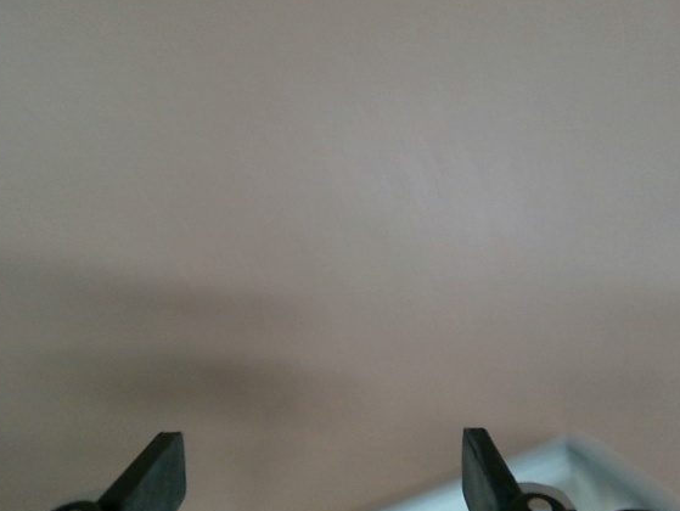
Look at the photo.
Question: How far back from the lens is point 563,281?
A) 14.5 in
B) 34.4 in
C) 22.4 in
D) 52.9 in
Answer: A

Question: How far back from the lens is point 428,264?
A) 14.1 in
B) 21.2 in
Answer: A

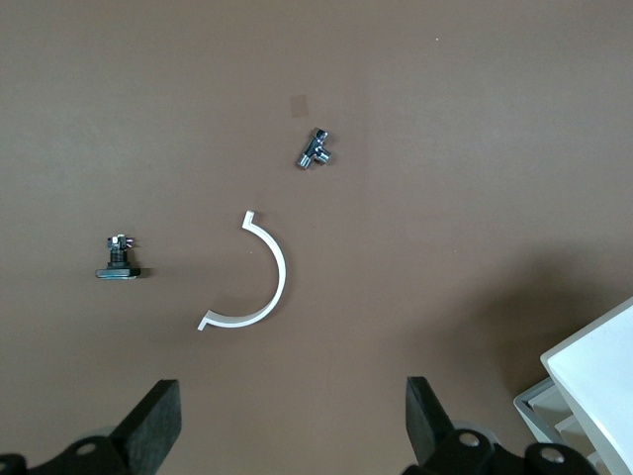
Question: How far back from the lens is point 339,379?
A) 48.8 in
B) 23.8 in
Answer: B

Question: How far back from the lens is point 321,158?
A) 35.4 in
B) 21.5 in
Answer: B

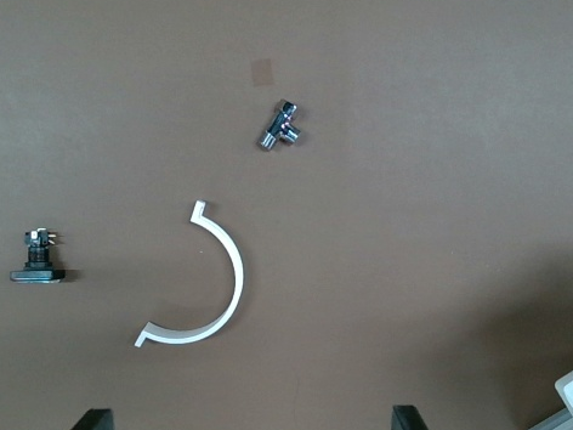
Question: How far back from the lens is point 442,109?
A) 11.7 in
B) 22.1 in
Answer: B

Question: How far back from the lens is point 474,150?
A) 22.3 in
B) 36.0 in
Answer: A

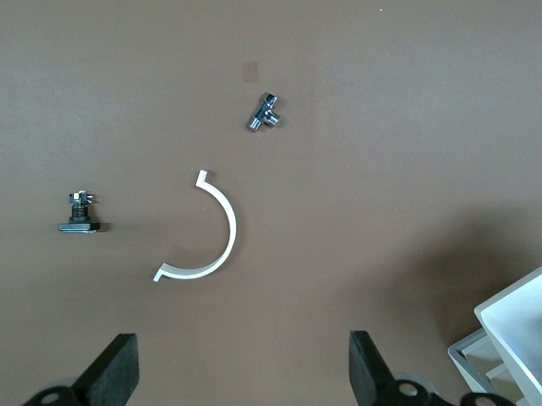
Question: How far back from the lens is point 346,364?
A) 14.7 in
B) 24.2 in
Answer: B

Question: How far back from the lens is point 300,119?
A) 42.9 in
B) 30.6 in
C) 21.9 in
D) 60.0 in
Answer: C

